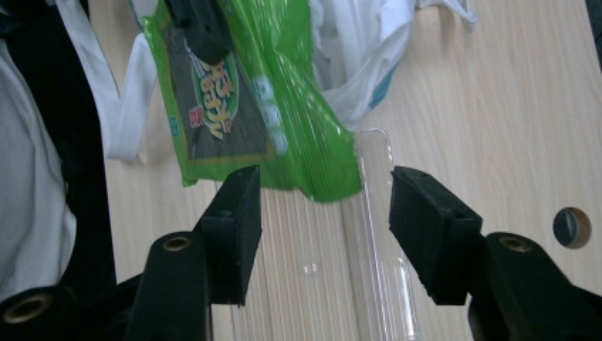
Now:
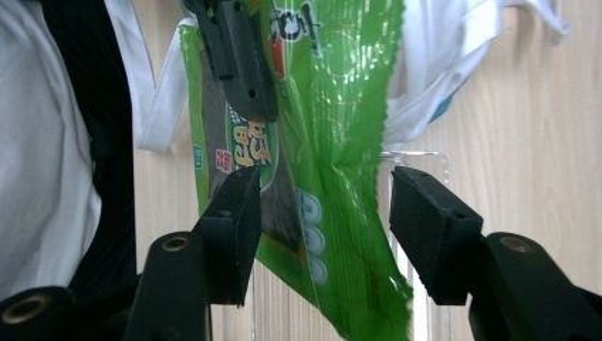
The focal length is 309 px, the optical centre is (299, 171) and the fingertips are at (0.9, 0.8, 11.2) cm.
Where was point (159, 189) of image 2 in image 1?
[132, 198]
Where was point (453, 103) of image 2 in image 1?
[393, 88]
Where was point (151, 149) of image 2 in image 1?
[121, 159]
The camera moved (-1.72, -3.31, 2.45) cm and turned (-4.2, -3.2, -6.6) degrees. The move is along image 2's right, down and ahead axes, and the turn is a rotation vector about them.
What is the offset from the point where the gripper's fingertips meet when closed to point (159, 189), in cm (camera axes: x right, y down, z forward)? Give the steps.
In image 1: (132, 198)
Lens distortion: small
With the camera's turn undone = (132, 198) rotated by (4.2, 3.2, 6.6) degrees = (153, 157)
Disparity in y = 157 - 189 = -32 px
Pixels from centre = 157 - 171 = -14 px
Depth = (focal length · move down - pixels from centre · move ahead) / disparity = (309 · (-3.31) - (-14) · 2.45) / (-32) = (-1022.79 - (-34.3)) / (-32) = -988.49 / (-32) = 30.9 cm
Right of the camera = (x - centre x) · depth / focal length = (159 - 299) · 30.9 / 309 = -14.0 cm
Down from the camera = (y - centre y) · depth / focal length = (189 - 171) · 30.9 / 309 = 1.8 cm
From the fingertips = (right, down, depth) - fingertips = (-14.0, 1.8, 30.9) - (0.9, 0.8, 11.2) = (-14.9, 1.0, 19.7) cm
Between the fingers? no
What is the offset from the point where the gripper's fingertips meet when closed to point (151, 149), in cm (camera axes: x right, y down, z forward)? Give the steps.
In image 1: (121, 159)
Lens distortion: small
With the camera's turn undone = (121, 159) rotated by (4.2, 3.2, 6.6) degrees = (146, 118)
Disparity in y = 118 - 149 = -31 px
Pixels from centre = 118 - 171 = -53 px
Depth = (focal length · move down - pixels from centre · move ahead) / disparity = (309 · (-3.31) - (-53) · 2.45) / (-31) = (-1022.79 - (-129.85)) / (-31) = -892.94 / (-31) = 28.8 cm
Right of the camera ≈ -13.9 cm
Down from the camera ≈ -2.0 cm
From the fingertips = (right, down, depth) - fingertips = (-13.9, -2.0, 28.8) - (0.9, 0.8, 11.2) = (-14.8, -2.8, 17.6) cm
Between the fingers? no
